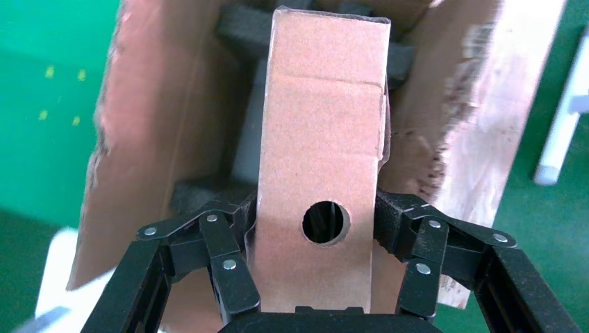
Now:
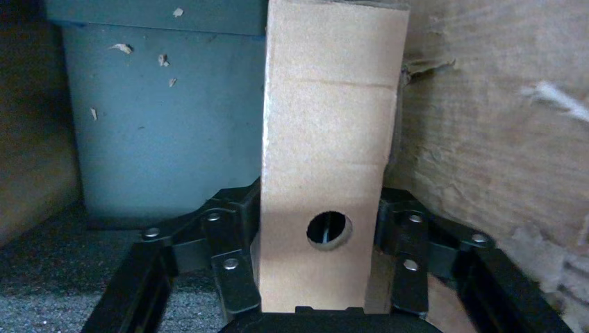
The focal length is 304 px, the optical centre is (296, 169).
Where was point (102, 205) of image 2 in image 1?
[239, 173]
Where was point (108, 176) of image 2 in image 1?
[248, 159]
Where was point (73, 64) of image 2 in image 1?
[253, 101]
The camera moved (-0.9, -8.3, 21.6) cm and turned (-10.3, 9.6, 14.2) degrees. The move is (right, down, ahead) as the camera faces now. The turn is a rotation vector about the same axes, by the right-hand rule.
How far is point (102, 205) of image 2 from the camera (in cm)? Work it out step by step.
In image 1: (239, 173)
Lens distortion: small
Without the rotation = (239, 173) rotated by (10.3, -9.6, -14.2) degrees = (180, 139)
Disparity in x = 180 - 102 = 78 px
Pixels from centre = 180 - 296 = -116 px
Depth = (focal length · move right - pixels from centre · move ahead) / disparity = (304 · (-0.9) - (-116) · 21.6) / 78 = (-273.6 - (-2505.6)) / 78 = 2232 / 78 = 28.6 cm
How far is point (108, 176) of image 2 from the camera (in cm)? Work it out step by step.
In image 1: (248, 159)
Lens distortion: small
Without the rotation = (248, 159) rotated by (10.3, -9.6, -14.2) degrees = (185, 122)
Disparity in x = 185 - 108 = 77 px
Pixels from centre = 185 - 296 = -111 px
Depth = (focal length · move right - pixels from centre · move ahead) / disparity = (304 · (-0.9) - (-111) · 21.6) / 77 = (-273.6 - (-2397.6)) / 77 = 2124 / 77 = 27.6 cm
